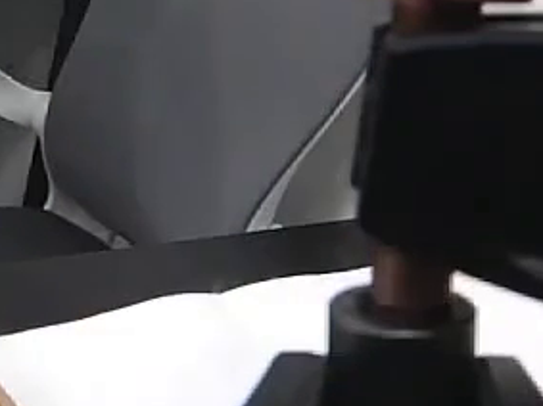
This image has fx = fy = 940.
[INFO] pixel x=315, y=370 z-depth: 11.0cm
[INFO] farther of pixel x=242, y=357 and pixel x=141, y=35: pixel x=141, y=35
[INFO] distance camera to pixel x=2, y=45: 132.2cm
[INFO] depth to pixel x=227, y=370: 52.0cm
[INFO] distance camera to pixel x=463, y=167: 9.3cm
